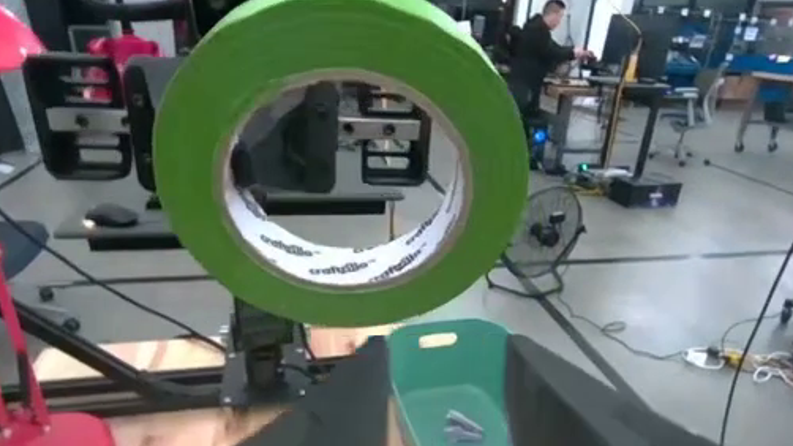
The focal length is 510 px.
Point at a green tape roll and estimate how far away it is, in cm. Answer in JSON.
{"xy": [319, 30], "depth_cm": 13.6}
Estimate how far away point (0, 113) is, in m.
4.201
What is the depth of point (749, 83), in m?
6.063
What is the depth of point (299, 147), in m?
0.230
